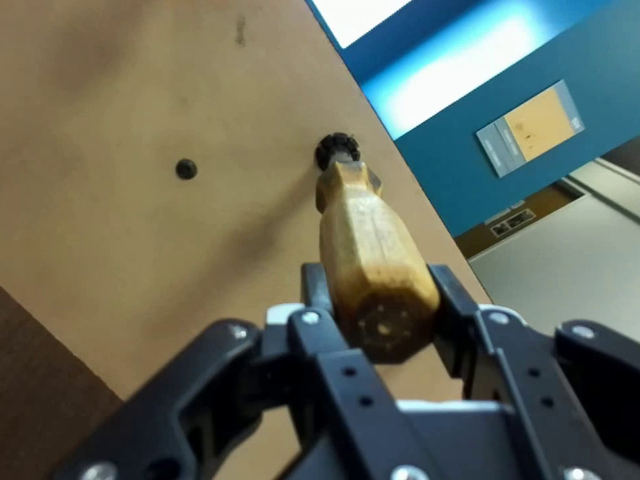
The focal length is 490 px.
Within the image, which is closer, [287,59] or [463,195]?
[287,59]

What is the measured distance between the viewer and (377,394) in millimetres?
91

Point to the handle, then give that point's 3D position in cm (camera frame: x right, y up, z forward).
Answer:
(371, 247), at (1.6, -0.2, 15.3)

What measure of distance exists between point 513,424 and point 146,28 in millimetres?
277

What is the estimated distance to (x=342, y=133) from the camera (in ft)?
1.006

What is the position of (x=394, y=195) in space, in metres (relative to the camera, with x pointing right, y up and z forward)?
(0.048, 0.029, 0.324)

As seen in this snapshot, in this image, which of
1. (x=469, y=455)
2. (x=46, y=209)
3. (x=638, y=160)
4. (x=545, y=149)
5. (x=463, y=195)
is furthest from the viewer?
(x=638, y=160)

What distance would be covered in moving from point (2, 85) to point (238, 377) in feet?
0.915

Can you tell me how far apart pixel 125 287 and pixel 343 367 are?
11.27 inches

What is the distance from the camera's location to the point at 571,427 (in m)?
0.084

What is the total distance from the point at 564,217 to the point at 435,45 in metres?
1.740

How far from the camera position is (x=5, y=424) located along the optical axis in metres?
1.004

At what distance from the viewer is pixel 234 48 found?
28.4 centimetres

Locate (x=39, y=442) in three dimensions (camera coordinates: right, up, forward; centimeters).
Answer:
(-62.4, -45.0, 104.4)

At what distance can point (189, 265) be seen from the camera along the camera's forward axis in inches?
13.41

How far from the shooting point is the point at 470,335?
0.134 m

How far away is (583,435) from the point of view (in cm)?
8.2

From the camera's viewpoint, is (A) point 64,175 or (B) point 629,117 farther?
(B) point 629,117
